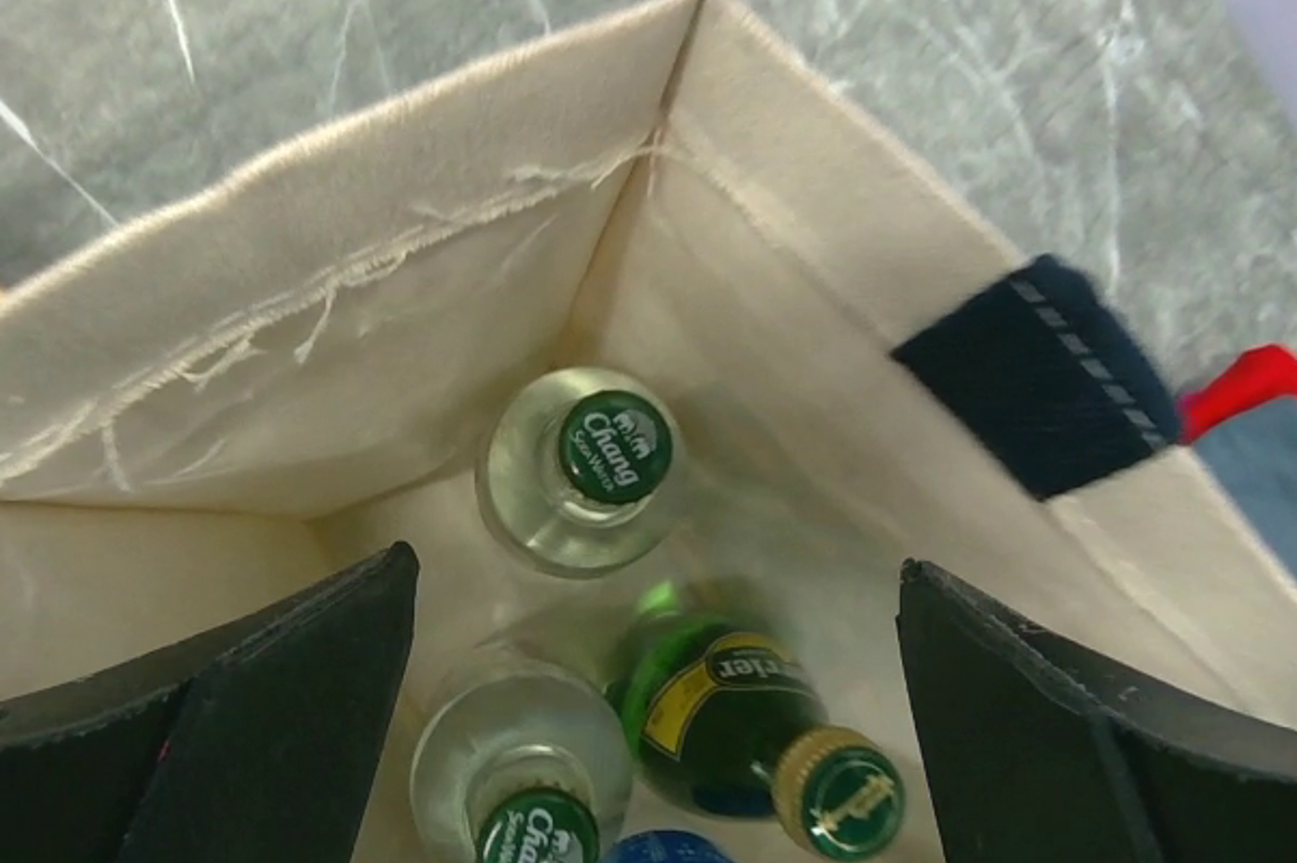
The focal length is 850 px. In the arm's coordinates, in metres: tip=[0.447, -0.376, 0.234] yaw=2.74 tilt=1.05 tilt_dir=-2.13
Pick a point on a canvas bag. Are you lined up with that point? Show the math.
Canvas bag: pixel (251, 391)
Going straight down, the gripper lands at: (570, 584)
Error right in the image ≈ -0.068 m
Error up in the image ≈ 0.029 m
Image right, in the arm's axes = (cos(yaw), sin(yaw)) = (cos(2.74), sin(2.74)) = (-0.920, 0.391)
Image up, in the arm's axes = (-sin(yaw), cos(yaw)) = (-0.391, -0.920)
Move = error right × image right + error up × image up = -0.068 × (-0.920, 0.391) + 0.029 × (-0.391, -0.920) = (0.051, -0.053) m
Goal = tip + move = (0.447, -0.376) + (0.051, -0.053) = (0.498, -0.429) m
Distance to move = √(0.051² + (-0.053)²) = 0.074 m
Lined up (within 0.02 m)? 0.074 ≥ 0.02, so no
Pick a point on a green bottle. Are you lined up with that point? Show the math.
Green bottle: pixel (726, 725)
Going straight down, the gripper lands at: (570, 584)
Error right in the image ≈ 0.039 m
Error up in the image ≈ -0.039 m
Image right, in the arm's axes = (cos(yaw), sin(yaw)) = (cos(2.74), sin(2.74)) = (-0.920, 0.391)
Image up, in the arm's axes = (-sin(yaw), cos(yaw)) = (-0.391, -0.920)
Move = error right × image right + error up × image up = 0.039 × (-0.920, 0.391) + (-0.039) × (-0.391, -0.920) = (-0.021, 0.051) m
Goal = tip + move = (0.447, -0.376) + (-0.021, 0.051) = (0.426, -0.325) m
Distance to move = √((-0.021)² + 0.051²) = 0.055 m
Lined up (within 0.02 m)? 0.055 ≥ 0.02, so no
